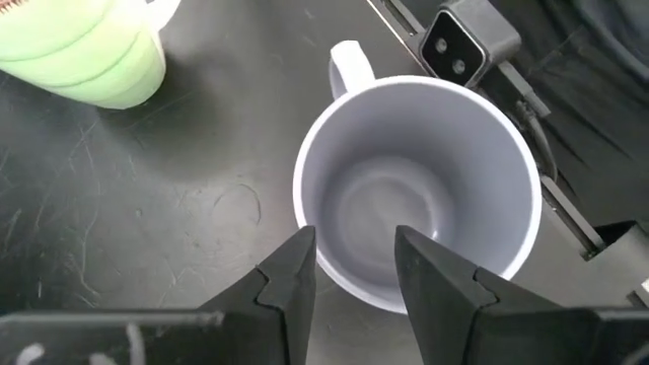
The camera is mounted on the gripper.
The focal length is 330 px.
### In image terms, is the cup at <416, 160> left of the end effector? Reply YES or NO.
NO.

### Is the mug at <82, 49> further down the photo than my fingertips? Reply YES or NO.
NO.

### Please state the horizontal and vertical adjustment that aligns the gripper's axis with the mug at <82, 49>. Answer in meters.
Left by 0.128 meters / up by 0.064 meters.

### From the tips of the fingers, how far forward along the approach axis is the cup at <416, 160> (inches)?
3.3 inches.

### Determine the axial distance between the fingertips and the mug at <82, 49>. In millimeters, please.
73 millimeters.

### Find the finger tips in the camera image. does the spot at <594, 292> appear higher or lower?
Lower.

